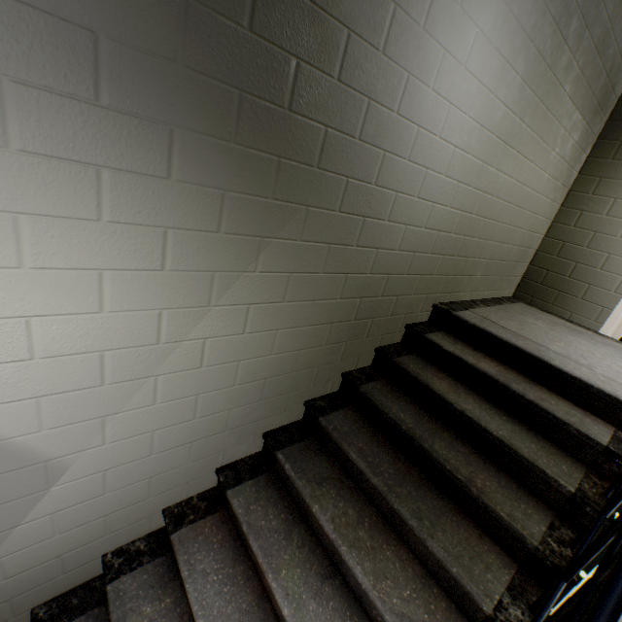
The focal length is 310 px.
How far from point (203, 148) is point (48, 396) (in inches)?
42.3

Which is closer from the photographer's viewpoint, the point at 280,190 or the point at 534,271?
the point at 280,190

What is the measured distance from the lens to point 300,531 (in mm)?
1729

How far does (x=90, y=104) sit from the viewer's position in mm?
872

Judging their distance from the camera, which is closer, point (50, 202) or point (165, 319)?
point (50, 202)

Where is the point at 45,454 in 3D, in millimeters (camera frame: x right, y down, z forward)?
(-1072, 578, 1254)

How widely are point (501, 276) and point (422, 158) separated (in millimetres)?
2153

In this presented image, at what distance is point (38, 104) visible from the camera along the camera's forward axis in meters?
0.81

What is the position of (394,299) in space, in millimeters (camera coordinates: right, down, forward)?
(608, -82, 2277)

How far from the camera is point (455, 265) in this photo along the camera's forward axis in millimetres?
2602

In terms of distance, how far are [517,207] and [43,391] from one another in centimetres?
351

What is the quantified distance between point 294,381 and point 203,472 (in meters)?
0.77

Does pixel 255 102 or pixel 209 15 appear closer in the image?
pixel 209 15

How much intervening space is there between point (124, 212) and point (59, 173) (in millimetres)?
187

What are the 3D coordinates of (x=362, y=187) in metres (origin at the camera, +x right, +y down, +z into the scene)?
(0.27, -0.64, 1.61)

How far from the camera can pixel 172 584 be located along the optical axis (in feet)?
5.45

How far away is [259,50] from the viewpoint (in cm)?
105

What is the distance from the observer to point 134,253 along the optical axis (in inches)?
43.8

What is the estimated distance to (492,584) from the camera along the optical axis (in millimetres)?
1384

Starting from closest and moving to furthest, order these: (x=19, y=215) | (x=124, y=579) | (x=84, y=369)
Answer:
(x=19, y=215), (x=84, y=369), (x=124, y=579)

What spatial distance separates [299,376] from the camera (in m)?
2.03

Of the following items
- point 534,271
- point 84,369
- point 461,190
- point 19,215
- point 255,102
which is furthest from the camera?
point 534,271

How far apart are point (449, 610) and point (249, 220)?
1.95 metres
